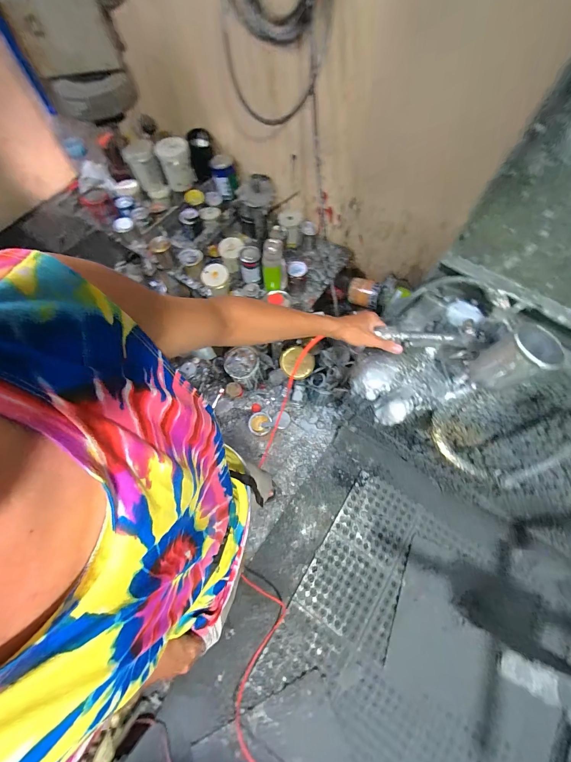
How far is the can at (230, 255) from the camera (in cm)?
109.1
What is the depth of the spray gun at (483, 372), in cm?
53.1
